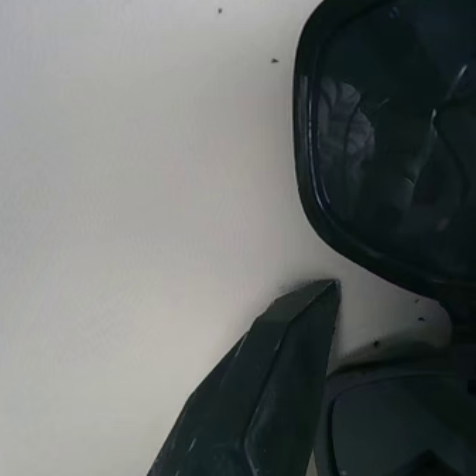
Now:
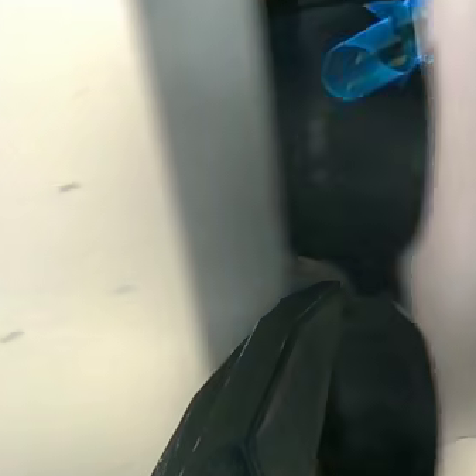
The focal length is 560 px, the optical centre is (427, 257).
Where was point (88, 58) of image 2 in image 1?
out of view
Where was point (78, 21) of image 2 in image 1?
out of view
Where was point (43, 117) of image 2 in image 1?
out of view
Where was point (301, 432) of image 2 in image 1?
on the gripper
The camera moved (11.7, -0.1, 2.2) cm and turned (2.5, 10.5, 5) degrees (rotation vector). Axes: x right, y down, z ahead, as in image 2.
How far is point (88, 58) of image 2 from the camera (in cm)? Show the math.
Match in image 1: out of view, so can't triangulate
Estimated depth ≈ 11.8 cm
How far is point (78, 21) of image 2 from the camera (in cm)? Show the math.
Match in image 1: out of view, so can't triangulate
Estimated depth ≈ 11.5 cm
